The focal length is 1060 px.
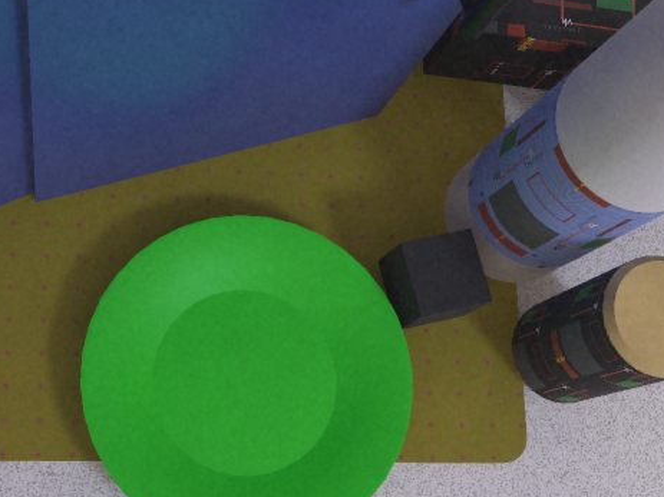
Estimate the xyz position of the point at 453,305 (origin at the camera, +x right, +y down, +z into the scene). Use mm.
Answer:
(71, 34, 623)

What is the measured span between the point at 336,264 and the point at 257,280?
0.159 ft

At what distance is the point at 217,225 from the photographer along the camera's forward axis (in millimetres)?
625

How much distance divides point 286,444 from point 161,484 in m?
0.079

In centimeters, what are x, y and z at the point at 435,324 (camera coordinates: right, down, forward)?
(6.4, 4.8, 66.6)

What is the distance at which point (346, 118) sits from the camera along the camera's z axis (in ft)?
2.202

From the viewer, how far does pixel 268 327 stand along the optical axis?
63.4cm

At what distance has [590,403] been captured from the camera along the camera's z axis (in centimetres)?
68.2

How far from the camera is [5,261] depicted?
607 mm

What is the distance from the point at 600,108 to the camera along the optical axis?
50.3 cm

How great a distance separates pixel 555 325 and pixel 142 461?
0.811ft

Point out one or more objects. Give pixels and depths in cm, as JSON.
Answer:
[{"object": "cube", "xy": [435, 278], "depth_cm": 62.5}, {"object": "bottle", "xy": [656, 116], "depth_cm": 47.0}, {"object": "plate", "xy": [245, 383], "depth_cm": 62.2}, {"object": "can", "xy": [617, 331], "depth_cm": 56.0}]

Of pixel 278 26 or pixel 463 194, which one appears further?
pixel 463 194

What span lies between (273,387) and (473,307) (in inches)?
5.06

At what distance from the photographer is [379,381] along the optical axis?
24.91 inches

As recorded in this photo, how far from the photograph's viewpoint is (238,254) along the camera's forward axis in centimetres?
63.2
